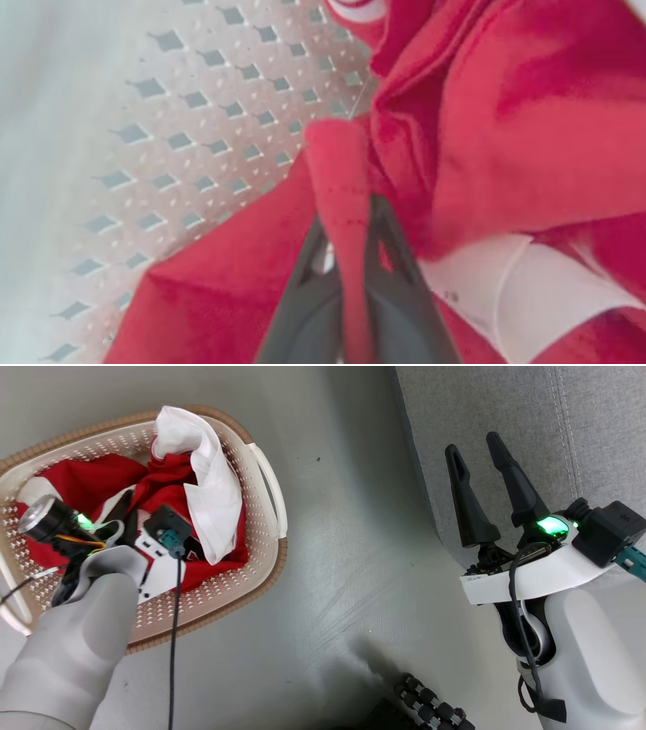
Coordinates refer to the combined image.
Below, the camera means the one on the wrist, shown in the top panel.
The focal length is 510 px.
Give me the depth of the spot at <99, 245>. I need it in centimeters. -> 15.1 cm.
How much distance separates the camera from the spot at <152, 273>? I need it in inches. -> 6.5 in.
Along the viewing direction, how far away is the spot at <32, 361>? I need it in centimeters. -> 14.9 cm.
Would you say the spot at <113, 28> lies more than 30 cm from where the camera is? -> No.
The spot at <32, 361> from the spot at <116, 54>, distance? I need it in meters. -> 0.090 m.
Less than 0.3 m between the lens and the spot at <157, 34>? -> Yes.
